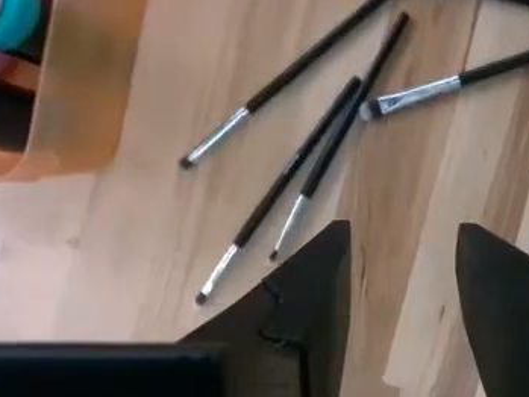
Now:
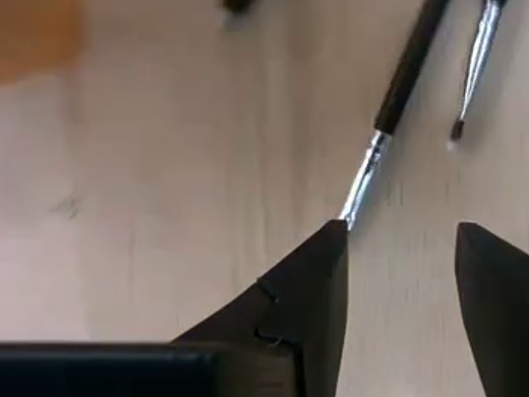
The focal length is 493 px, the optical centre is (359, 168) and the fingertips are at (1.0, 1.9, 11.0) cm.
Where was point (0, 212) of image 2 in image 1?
[40, 236]
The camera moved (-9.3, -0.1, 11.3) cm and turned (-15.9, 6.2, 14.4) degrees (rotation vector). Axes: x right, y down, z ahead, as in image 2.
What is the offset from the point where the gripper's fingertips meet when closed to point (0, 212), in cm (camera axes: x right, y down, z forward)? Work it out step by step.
In image 1: (40, 236)
Lens distortion: small, but the point shifts too little to triangulate reliably
Depth ≈ 14.5 cm
Right of the camera = (x - centre x) * depth / focal length = (0 - 359) * 14.5 / 493 = -10.6 cm
Down from the camera = (y - centre y) * depth / focal length = (212 - 168) * 14.5 / 493 = 1.3 cm
Offset = (right, down, depth) - fingertips = (-10.6, 1.3, 14.5) - (1.0, 1.9, 11.0) = (-11.6, -0.6, 3.5) cm
Would closing now pinch that exact spot? no
